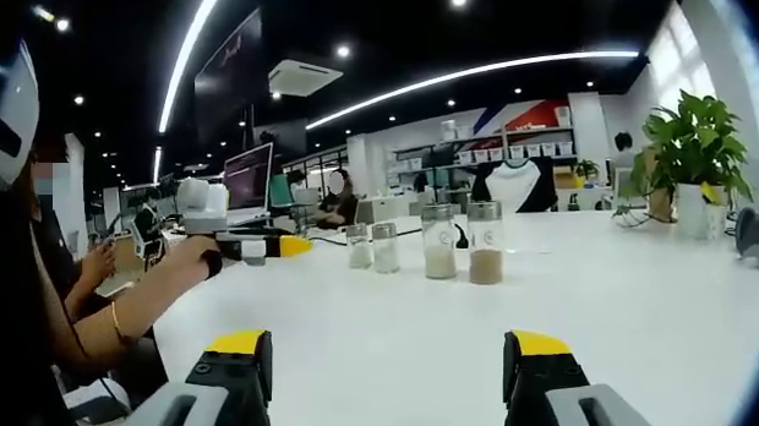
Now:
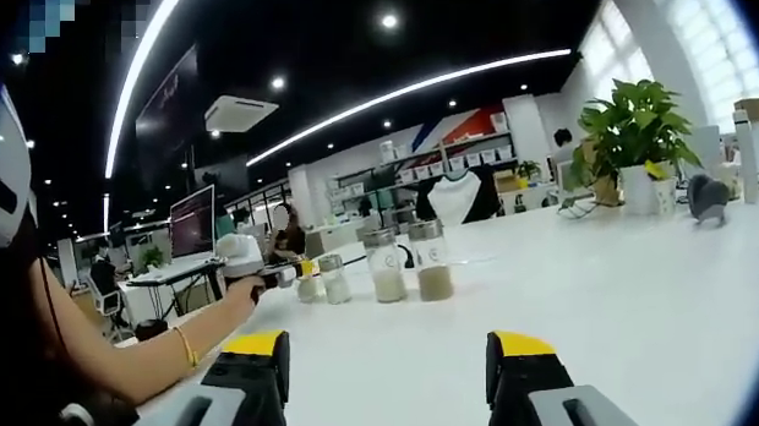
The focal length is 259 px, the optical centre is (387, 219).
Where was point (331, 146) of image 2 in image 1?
[392, 118]
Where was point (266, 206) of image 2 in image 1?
[321, 170]
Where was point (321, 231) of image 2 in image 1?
[373, 201]
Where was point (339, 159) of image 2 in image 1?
[399, 133]
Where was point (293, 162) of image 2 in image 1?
[353, 130]
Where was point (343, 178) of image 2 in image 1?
[402, 151]
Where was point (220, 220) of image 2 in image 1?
[275, 179]
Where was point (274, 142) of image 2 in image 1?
[336, 109]
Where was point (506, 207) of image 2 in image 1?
[560, 204]
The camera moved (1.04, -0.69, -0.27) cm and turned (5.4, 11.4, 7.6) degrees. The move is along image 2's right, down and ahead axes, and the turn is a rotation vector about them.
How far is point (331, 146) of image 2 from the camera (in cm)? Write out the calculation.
Match in image 1: (392, 118)
Lens distortion: small
Corrected for the turn = (392, 118) rotated by (-5.4, -11.4, -7.6) degrees = (329, 147)
Shift in x = 329 - 331 = -2 px, too small to triangulate
Depth by eye ≈ 564.7 cm
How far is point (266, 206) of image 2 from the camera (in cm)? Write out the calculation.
Match in image 1: (321, 170)
Lens distortion: too large to triangulate
Depth by eye ≈ 549.4 cm
